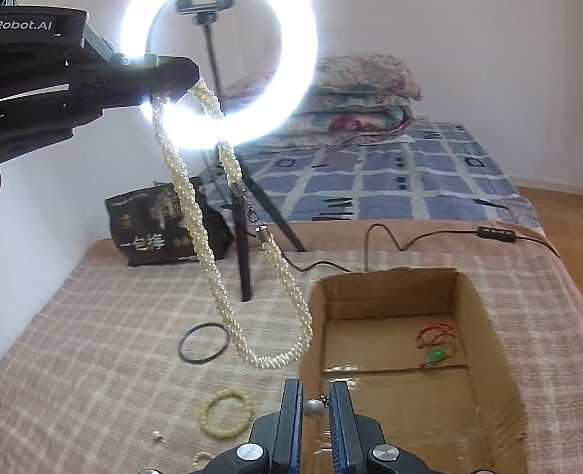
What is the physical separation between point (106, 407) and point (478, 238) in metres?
0.60

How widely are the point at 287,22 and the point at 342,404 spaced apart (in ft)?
1.14

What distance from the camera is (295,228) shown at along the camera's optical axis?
0.60 metres

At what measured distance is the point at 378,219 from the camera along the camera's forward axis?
61.5 cm

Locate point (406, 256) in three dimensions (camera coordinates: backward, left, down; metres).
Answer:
(-0.469, -0.171, 0.025)

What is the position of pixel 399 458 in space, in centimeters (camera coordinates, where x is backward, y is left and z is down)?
(-6.2, -2.6, 5.2)

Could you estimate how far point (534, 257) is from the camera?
0.41 m

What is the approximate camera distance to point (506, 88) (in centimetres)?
119.9

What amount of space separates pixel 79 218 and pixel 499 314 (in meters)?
0.86

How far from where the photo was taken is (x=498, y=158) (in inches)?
54.47

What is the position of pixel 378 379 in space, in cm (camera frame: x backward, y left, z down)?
(-29.3, -8.6, 13.8)

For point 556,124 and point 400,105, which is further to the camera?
point 556,124

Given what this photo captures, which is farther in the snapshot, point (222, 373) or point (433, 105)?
point (433, 105)

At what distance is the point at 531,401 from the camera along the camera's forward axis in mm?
225

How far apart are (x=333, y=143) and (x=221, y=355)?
0.93 meters

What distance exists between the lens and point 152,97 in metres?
0.14

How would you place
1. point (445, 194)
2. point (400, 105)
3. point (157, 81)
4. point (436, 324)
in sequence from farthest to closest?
point (400, 105) → point (445, 194) → point (436, 324) → point (157, 81)

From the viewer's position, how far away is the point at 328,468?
22.3cm

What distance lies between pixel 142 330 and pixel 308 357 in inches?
11.06

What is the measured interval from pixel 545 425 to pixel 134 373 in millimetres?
475

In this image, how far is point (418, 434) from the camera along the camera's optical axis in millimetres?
231

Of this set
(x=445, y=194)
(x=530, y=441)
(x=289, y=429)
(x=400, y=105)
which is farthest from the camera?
(x=400, y=105)
